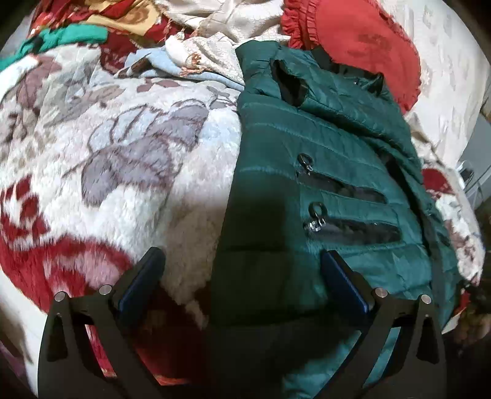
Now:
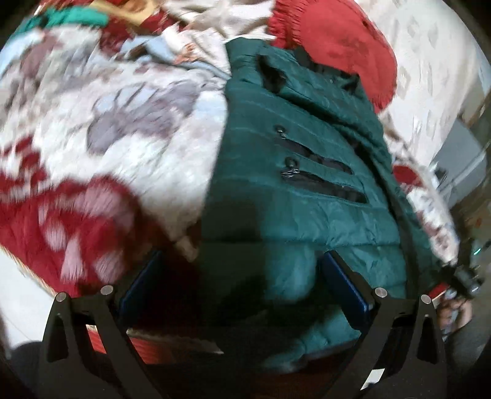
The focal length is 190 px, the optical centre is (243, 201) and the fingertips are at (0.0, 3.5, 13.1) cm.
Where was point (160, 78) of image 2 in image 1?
[164, 96]
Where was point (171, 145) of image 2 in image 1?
[173, 193]
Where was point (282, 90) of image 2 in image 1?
[304, 103]
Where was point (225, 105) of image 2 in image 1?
[238, 126]
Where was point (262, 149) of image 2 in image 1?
[284, 192]
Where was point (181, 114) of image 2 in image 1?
[184, 148]
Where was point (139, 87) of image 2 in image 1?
[139, 112]
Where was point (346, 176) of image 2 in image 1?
[379, 208]
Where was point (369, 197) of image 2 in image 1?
[403, 232]
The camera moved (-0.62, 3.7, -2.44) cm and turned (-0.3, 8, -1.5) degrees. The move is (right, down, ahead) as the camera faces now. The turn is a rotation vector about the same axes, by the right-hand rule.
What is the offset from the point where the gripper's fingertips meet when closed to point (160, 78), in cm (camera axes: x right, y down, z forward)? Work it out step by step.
In image 1: (164, 96)
Lens distortion: too large to triangulate
Estimated depth ≈ 20.7 cm
Right of the camera ≈ -11.8 cm
Down from the camera ≈ -17.5 cm
From the fingertips = (right, down, depth) − fingertips = (-11.8, -17.5, 20.7) − (0.0, 3.5, 13.1) = (-11.8, -21.0, 7.6) cm
Between the fingers? no
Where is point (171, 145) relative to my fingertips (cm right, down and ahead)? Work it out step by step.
In image 1: (173, 193)
Lens distortion: too large to triangulate
Estimated depth ≈ 13.8 cm
Right of the camera ≈ -5.7 cm
Down from the camera ≈ -4.5 cm
From the fingertips = (right, down, depth) − fingertips = (-5.7, -4.5, 13.8) − (0.0, 3.5, 13.1) = (-5.7, -8.0, 0.7) cm
Between the fingers? no
